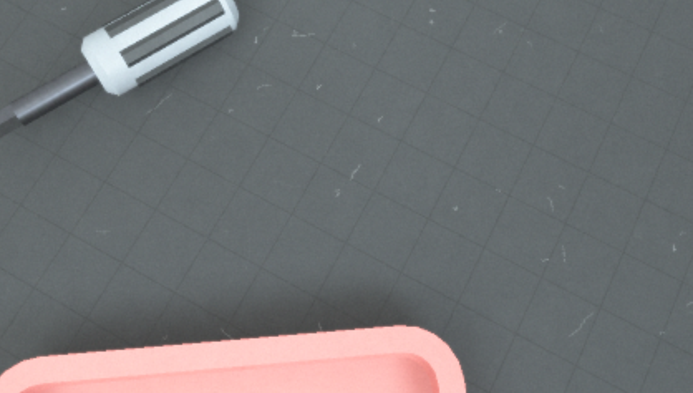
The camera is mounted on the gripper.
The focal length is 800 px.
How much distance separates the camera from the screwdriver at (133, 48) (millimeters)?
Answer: 253mm
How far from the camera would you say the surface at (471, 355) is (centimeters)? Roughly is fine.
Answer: 25cm
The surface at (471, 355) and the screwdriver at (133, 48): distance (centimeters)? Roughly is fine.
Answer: 14cm
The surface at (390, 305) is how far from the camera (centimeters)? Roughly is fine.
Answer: 26cm
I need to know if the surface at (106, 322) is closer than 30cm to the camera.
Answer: yes
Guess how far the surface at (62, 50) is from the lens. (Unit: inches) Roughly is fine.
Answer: 11in
